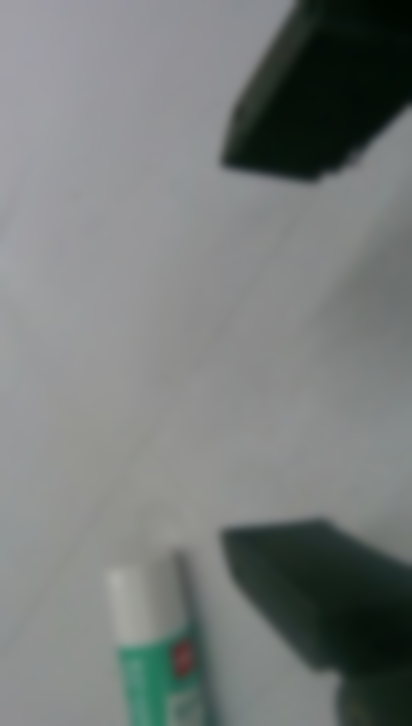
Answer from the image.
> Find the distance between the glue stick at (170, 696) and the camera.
13.8 cm
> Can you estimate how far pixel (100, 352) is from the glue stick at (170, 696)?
13.1 cm
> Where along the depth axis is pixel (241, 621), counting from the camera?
14.8 cm
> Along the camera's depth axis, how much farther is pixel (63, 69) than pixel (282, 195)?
7.8 cm
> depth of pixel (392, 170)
12.9 cm
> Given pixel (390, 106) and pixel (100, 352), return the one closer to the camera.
pixel (390, 106)
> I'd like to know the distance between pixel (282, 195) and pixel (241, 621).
14.4 cm
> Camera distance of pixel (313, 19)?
6.5 cm
